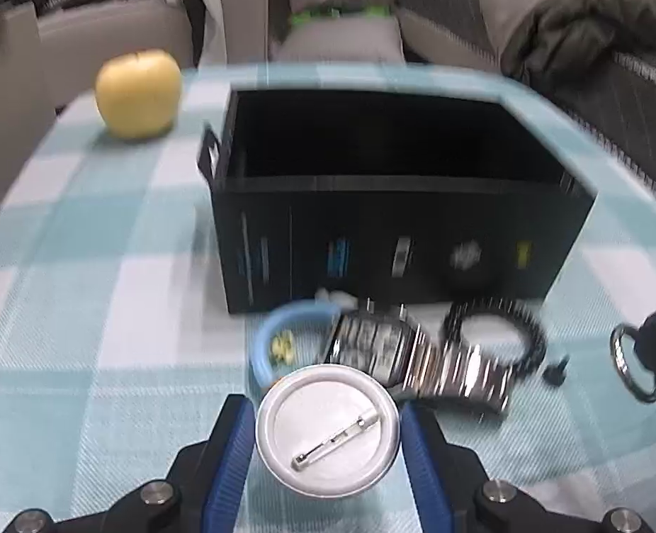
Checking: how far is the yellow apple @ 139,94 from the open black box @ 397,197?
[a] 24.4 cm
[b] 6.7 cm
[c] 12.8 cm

a

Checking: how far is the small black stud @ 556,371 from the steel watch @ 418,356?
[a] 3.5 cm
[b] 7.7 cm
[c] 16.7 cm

b

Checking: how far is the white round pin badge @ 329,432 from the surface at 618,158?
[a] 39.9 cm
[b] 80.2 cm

b

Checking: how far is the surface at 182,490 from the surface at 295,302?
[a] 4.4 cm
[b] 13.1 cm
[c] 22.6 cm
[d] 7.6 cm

b

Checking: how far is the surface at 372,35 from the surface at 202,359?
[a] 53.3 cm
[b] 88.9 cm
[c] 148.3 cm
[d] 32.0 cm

c

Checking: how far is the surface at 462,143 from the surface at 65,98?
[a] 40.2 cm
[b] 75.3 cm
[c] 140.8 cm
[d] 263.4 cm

c

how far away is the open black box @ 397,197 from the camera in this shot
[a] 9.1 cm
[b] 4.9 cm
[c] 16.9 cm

c

